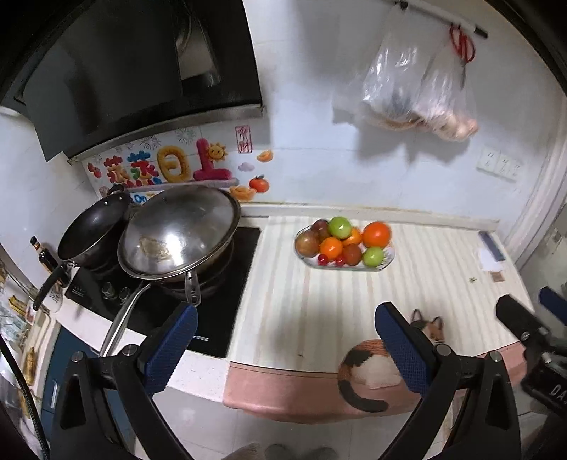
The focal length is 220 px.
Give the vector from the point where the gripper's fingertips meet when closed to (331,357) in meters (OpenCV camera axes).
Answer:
(0.094, 0.203, 0.255)

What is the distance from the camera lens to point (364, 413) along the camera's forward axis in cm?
29.4

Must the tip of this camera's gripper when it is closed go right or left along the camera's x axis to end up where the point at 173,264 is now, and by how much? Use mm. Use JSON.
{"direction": "left", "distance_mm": 208}

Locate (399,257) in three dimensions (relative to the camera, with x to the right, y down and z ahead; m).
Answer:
(0.330, 0.049, 0.560)

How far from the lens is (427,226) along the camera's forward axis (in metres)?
0.644

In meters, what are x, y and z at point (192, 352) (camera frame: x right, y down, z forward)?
(-0.200, 0.244, 0.397)

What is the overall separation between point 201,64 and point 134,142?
15.86 inches

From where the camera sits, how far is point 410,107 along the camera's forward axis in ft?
1.078

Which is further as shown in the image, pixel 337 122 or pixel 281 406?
pixel 337 122

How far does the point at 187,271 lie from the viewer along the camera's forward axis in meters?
0.362

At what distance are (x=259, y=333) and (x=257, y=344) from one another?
0.026m

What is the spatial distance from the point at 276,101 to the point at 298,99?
0.178 feet

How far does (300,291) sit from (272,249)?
0.154 meters

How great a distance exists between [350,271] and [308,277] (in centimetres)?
11.1

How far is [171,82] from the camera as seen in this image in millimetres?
239

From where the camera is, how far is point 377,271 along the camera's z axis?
0.533m

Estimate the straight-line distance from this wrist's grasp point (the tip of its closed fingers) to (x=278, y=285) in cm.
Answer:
39.7

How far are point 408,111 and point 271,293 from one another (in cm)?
51.4

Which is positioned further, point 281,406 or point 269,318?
point 269,318

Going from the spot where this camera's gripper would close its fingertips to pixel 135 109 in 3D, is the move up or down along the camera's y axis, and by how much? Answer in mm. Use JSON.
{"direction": "up", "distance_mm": 274}

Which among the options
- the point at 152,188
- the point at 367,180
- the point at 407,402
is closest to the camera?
the point at 407,402

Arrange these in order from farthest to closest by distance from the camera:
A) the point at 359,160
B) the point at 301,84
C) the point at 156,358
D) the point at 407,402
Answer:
1. the point at 359,160
2. the point at 301,84
3. the point at 407,402
4. the point at 156,358

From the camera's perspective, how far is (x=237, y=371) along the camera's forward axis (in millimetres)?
371

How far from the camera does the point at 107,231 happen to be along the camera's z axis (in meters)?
0.452

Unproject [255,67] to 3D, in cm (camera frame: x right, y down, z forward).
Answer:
(-5.6, -32.9, 31.3)

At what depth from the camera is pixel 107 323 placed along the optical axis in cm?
42.4

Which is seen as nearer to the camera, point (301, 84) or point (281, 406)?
point (281, 406)
